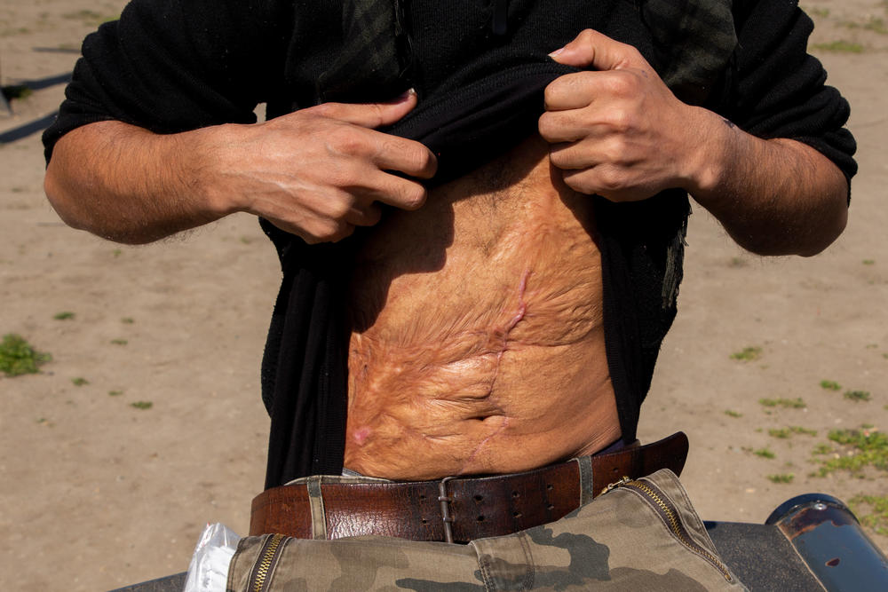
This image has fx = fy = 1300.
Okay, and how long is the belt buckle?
0.052 meters or so.
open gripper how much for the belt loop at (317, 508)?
Around 0.010 meters, I'd say.
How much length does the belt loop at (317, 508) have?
I'd put the belt loop at (317, 508) at 0.052 meters.
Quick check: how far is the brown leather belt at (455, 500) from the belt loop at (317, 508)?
They're about 0.114 meters apart.
